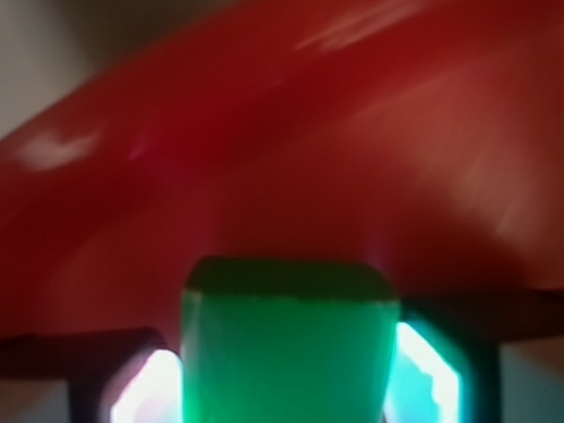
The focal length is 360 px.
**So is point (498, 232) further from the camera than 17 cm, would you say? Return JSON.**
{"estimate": false}

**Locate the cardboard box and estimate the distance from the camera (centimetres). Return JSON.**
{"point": null, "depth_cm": null}

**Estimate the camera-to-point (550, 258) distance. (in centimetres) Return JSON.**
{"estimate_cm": 7.1}

